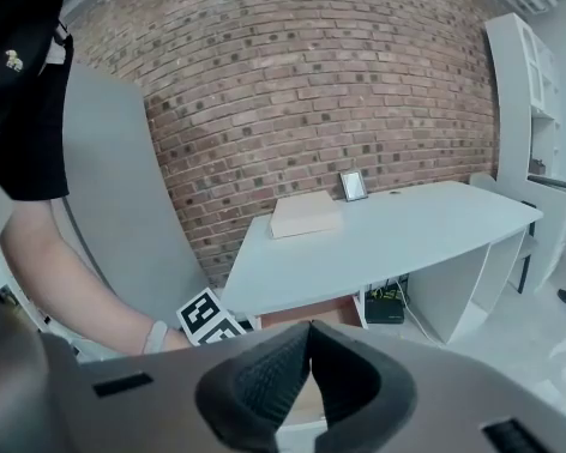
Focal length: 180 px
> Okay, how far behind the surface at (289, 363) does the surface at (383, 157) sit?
The surface at (383, 157) is 73.9 centimeters farther back.
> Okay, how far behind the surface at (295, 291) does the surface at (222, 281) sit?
The surface at (222, 281) is 67.8 centimeters farther back.
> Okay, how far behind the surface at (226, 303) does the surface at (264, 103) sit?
The surface at (264, 103) is 32.5 centimeters farther back.
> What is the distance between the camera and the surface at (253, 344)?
7.6 centimeters.
